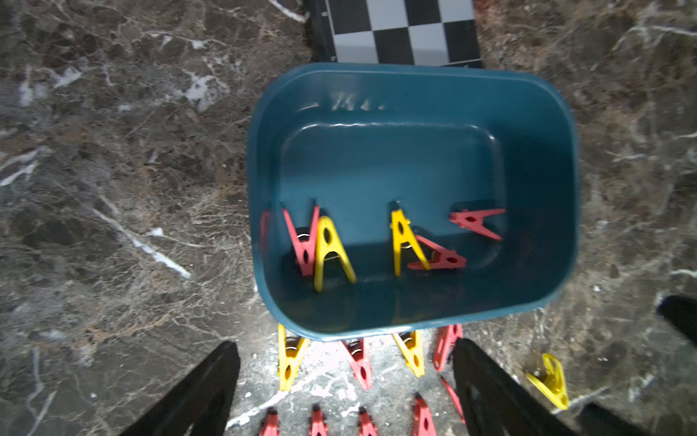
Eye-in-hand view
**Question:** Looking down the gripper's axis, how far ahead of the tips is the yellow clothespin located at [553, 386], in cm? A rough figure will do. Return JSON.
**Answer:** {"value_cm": 9}

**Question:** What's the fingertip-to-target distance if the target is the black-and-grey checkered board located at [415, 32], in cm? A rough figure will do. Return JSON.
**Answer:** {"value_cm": 23}

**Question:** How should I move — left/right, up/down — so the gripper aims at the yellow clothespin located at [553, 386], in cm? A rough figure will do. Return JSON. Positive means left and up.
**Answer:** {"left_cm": -22, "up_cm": -18}

